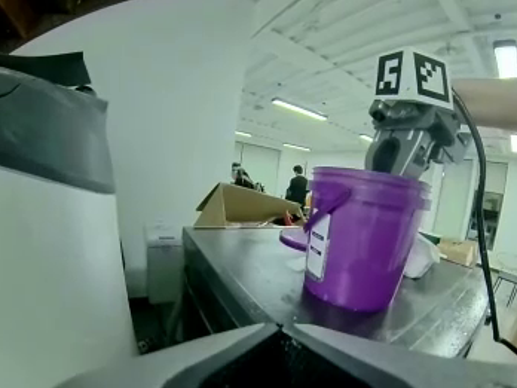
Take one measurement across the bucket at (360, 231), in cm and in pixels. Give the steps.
Physical size ≈ 12.5 cm
Opposite edges: (311, 217), (407, 254)
Apparent size = √((407 - 311)² + (254 - 217)²) = 103 px
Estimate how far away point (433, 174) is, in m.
5.281
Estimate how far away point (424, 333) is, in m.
0.205
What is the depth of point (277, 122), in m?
4.781
